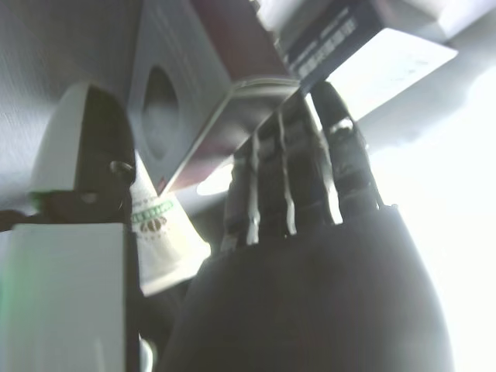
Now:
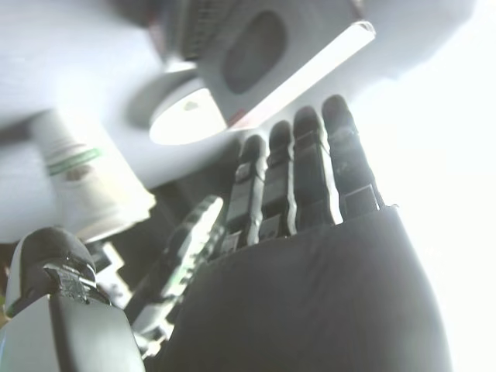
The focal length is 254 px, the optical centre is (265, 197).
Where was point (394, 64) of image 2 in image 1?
[398, 137]
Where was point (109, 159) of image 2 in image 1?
[178, 210]
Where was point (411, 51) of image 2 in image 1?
[413, 128]
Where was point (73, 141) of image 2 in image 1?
[149, 192]
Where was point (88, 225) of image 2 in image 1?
[163, 277]
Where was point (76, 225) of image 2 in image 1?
[151, 277]
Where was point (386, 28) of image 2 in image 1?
[394, 109]
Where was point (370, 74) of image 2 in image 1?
[376, 142]
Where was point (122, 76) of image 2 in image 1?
hidden
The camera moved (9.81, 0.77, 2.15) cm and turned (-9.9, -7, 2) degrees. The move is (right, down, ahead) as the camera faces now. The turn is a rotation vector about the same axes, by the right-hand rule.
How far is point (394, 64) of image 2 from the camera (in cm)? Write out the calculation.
In image 1: (398, 137)
Lens distortion: small
Without the rotation = (398, 137) rotated by (9.9, 7, -2) degrees = (447, 75)
Disparity in x = 447 - 394 = 53 px
Pixels from centre = 447 - 265 = 182 px
Depth = (focal length × move right - pixels from centre × move ahead) / disparity = (254 × 9.81 - 182 × 2.15) / 53 = (2491.74 - 391.3) / 53 = 2100.44 / 53 = 39.6 cm
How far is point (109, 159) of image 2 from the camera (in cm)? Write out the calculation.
In image 1: (178, 210)
Lens distortion: small
Without the rotation = (178, 210) rotated by (9.9, 7, -2) degrees = (211, 169)
Disparity in x = 211 - 109 = 102 px
Pixels from centre = 211 - 265 = -54 px
Depth = (focal length × move right - pixels from centre × move ahead) / disparity = (254 × 9.81 - (-54) × 2.15) / 102 = (2491.74 - (-116.1)) / 102 = 2607.84 / 102 = 25.6 cm
